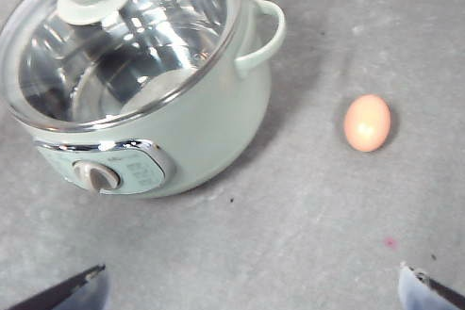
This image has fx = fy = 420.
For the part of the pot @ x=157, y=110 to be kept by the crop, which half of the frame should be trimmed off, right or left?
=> right
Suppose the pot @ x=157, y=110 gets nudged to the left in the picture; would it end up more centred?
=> no
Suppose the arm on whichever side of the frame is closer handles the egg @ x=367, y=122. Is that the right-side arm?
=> yes
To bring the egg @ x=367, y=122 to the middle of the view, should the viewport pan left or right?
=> right
